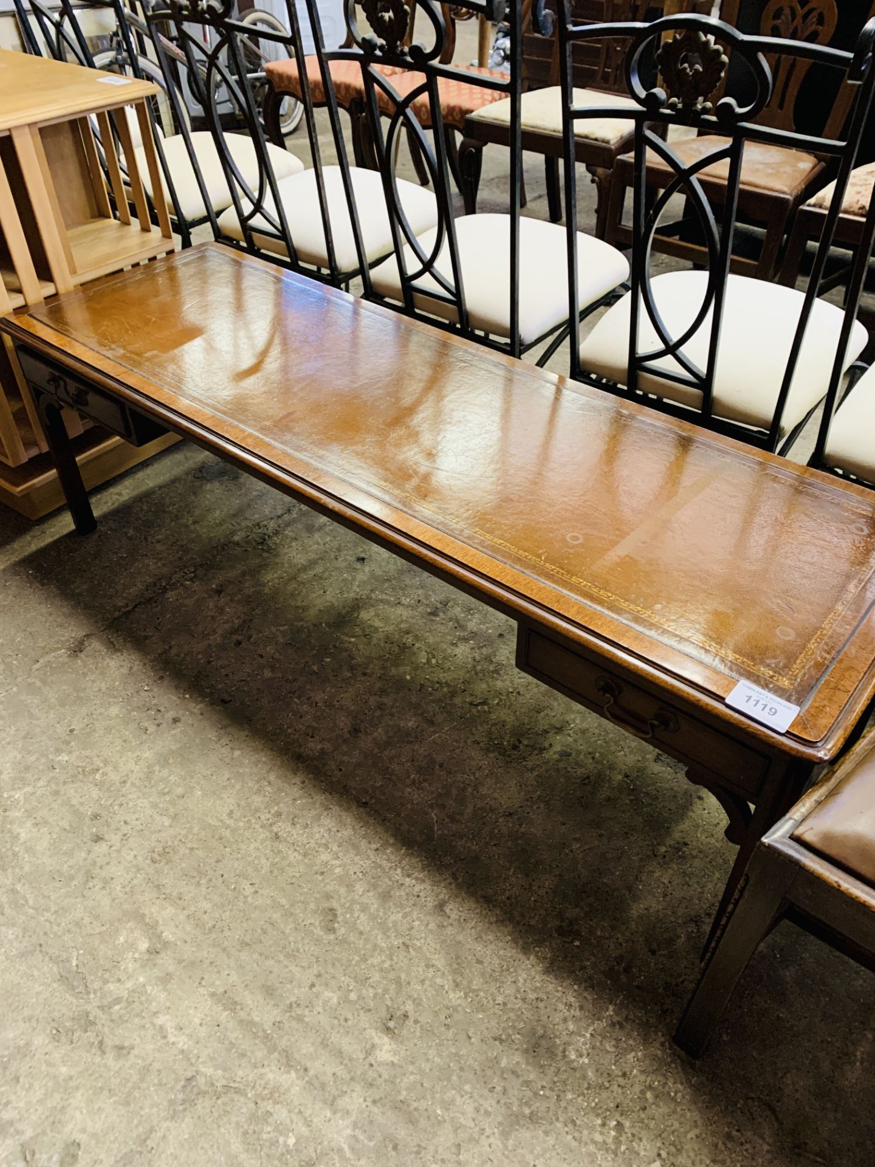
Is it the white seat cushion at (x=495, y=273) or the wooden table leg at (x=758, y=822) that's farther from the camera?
The white seat cushion is the farther one.
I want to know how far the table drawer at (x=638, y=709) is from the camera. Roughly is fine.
Roughly 1.2 metres from the viewpoint.
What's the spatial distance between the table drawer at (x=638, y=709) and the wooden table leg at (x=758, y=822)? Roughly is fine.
Somewhere around 0.2 metres.
